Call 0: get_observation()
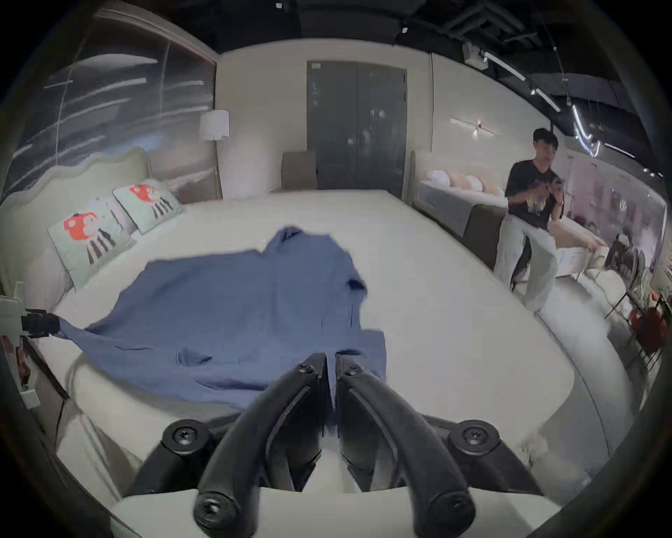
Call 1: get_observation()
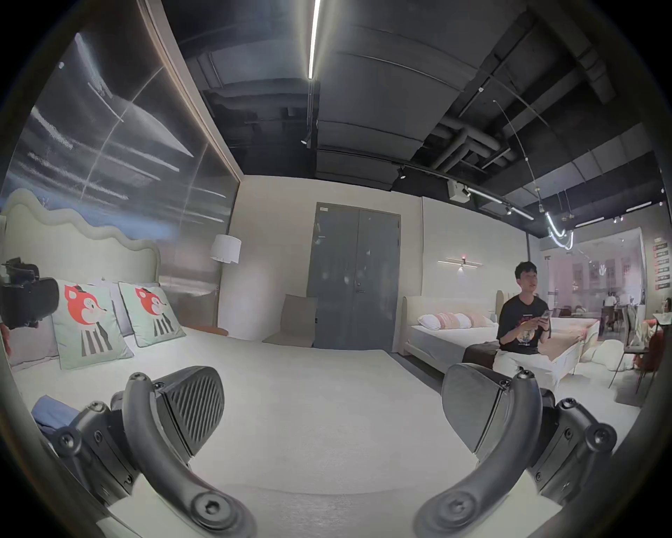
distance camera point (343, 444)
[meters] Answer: About 0.403 m.
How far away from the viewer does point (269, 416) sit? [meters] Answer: About 0.495 m.
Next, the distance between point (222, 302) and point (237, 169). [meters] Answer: About 2.106 m.
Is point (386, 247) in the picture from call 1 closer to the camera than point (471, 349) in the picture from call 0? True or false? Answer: False.
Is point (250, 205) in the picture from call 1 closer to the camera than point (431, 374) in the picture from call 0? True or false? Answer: False.
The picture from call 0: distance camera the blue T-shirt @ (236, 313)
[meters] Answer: About 0.316 m.
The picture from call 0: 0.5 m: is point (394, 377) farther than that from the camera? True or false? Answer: False.
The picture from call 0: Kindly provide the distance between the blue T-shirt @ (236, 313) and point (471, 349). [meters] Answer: About 0.401 m.
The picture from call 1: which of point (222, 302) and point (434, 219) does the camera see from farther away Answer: Point (434, 219).
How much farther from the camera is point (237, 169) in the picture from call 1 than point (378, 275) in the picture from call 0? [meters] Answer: 2.227 m.
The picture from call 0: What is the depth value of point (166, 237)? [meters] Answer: About 0.675 m.
